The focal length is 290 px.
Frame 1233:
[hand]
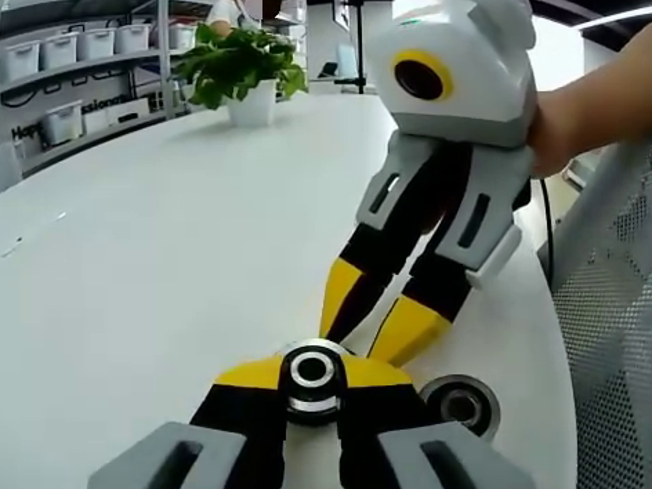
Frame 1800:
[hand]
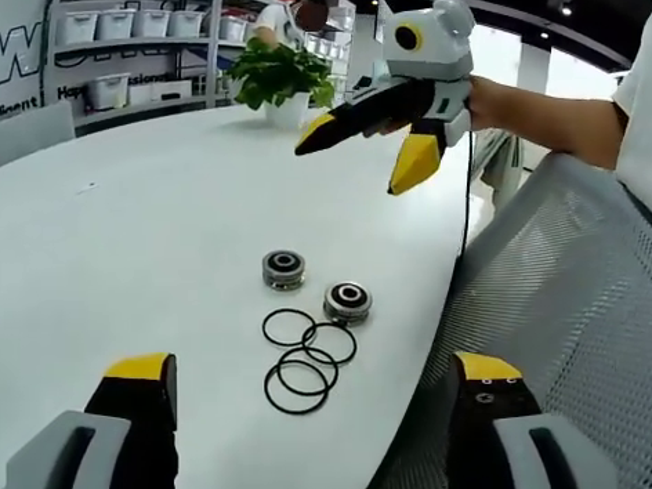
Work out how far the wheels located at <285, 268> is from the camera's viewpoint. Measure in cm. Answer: 26.8 centimeters
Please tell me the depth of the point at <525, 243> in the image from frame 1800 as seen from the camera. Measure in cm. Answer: 25.0 centimeters
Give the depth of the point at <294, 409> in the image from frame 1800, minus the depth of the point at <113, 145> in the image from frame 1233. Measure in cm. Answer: -53.8 centimeters
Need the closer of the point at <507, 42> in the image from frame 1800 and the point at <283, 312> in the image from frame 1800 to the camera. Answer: the point at <283, 312> in the image from frame 1800
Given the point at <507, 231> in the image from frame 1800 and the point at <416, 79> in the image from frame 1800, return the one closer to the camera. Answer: the point at <416, 79> in the image from frame 1800
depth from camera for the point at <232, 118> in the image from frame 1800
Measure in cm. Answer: 101.1 centimeters
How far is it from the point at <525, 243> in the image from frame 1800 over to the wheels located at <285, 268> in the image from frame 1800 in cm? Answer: 24.4 centimeters
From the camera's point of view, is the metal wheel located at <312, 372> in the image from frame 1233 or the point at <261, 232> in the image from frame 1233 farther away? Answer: the point at <261, 232> in the image from frame 1233
